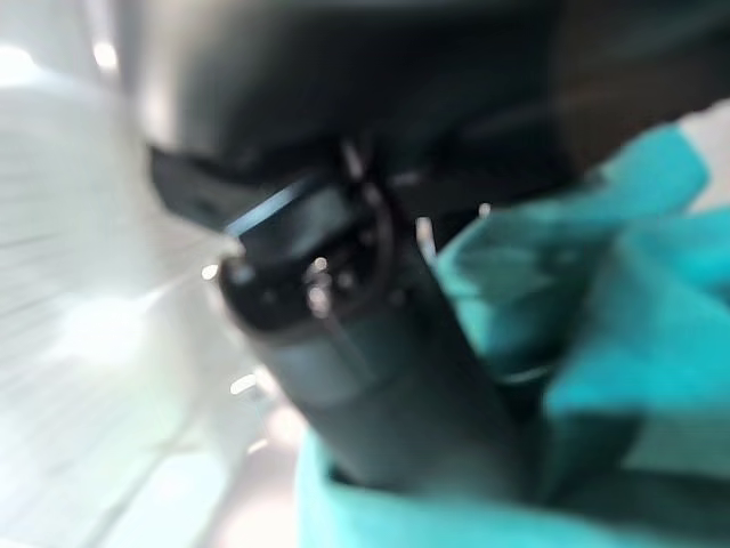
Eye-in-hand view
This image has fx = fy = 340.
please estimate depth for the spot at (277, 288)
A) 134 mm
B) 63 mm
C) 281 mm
B

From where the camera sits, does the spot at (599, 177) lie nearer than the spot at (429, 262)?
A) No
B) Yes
A

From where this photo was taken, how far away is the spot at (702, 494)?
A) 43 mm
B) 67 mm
B

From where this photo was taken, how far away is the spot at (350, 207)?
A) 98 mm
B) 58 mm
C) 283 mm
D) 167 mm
B

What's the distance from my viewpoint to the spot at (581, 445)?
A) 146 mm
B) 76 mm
B

